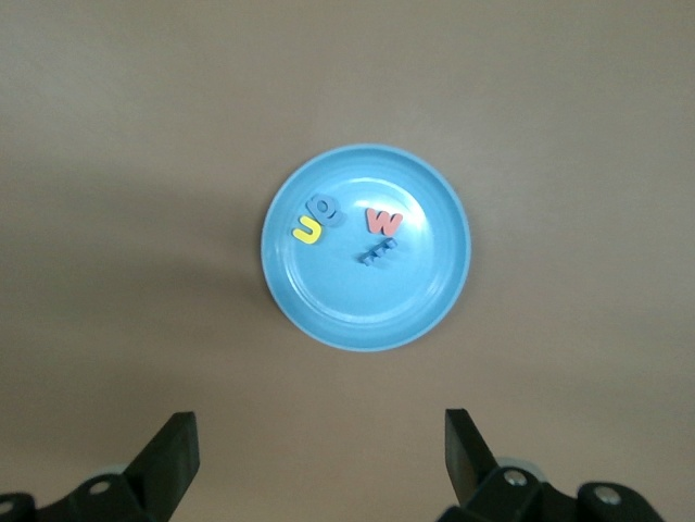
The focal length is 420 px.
is the blue plate at x=363, y=288 on the gripper's right side
Write 1 for yes and 0 for no. 1
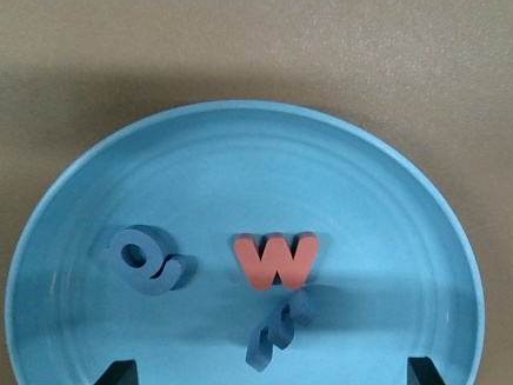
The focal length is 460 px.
is the blue plate at x=211, y=172 on the gripper's right side
Write 1 for yes and 0 for no. 0
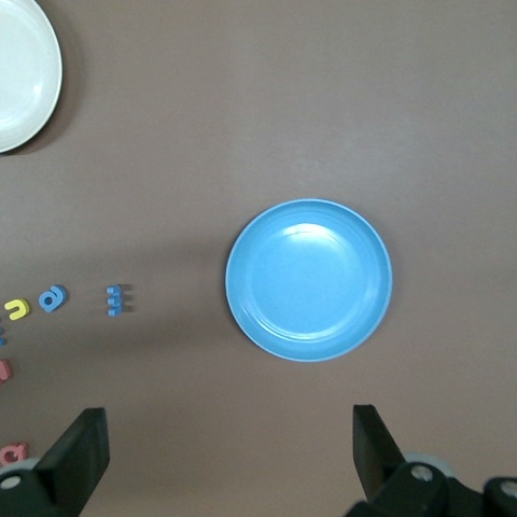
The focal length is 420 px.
is the blue plate at x=310, y=274 on the gripper's right side
Write 1 for yes and 0 for no. 1
